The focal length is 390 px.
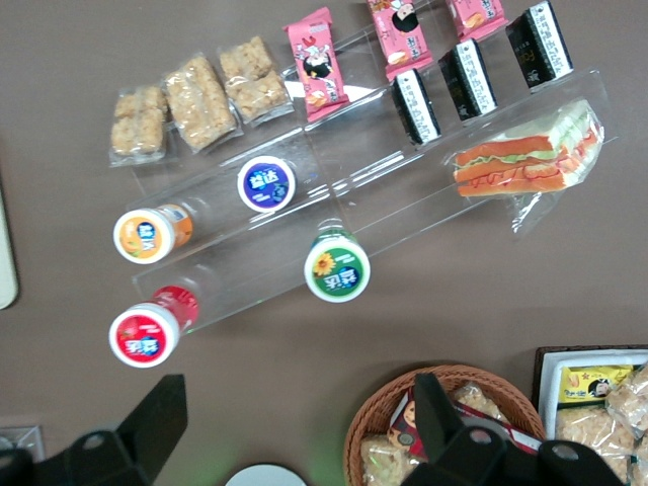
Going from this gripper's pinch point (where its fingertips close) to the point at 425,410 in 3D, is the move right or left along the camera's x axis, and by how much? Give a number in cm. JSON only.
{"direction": "right", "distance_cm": 4.0}

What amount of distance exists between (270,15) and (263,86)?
0.11m

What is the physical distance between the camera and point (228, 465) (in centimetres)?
61.6

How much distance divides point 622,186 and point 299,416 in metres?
0.58

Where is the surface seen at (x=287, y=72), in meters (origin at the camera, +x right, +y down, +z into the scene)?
(-0.055, -0.225, 0.511)

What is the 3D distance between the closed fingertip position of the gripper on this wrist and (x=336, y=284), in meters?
0.18

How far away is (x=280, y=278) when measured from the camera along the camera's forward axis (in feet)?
1.85

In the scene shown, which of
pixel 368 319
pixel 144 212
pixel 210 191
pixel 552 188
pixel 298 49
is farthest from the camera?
pixel 368 319

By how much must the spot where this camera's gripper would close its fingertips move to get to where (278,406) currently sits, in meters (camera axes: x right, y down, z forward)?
(-0.067, 0.198, 0.445)

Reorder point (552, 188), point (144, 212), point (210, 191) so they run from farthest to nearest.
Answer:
point (210, 191) > point (144, 212) > point (552, 188)

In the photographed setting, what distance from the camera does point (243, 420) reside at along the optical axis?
0.60m

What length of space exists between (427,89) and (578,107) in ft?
0.58

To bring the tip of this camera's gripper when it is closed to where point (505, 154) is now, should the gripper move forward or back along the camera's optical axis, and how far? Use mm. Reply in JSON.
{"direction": "forward", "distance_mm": 178}

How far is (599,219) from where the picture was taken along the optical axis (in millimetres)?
558

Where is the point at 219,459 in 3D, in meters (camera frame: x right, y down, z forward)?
(-0.173, 0.342, 0.613)

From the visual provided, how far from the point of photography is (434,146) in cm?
39.7

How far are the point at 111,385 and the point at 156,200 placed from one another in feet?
0.96

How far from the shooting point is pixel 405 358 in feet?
1.94

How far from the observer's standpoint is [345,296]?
334 millimetres

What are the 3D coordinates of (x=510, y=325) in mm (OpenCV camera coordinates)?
(275, 124, 585)

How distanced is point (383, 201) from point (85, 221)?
422 mm

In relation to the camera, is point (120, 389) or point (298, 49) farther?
point (120, 389)

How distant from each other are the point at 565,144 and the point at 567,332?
40.4 cm

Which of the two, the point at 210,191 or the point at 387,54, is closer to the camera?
the point at 387,54

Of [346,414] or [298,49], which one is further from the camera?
[346,414]

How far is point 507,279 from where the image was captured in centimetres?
57.2

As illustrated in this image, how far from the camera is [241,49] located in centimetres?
49.3
